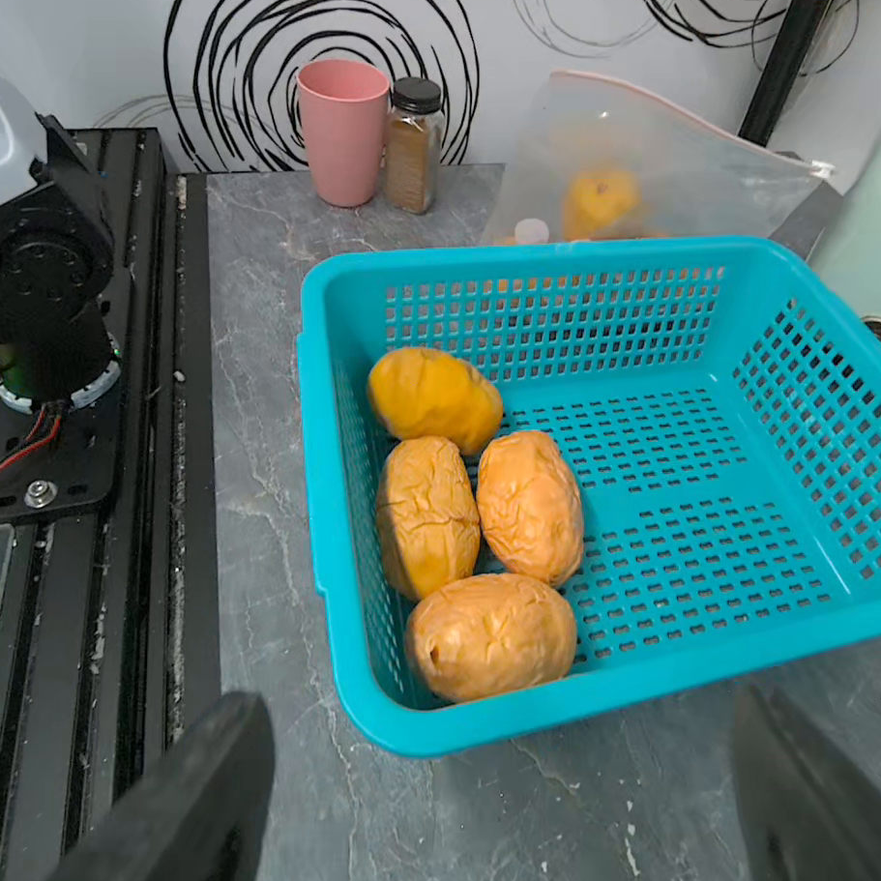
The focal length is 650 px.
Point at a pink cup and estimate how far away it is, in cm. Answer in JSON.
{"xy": [340, 85], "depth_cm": 58.3}
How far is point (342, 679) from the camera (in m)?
0.234
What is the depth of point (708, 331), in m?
0.502
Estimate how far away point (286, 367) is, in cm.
46.9
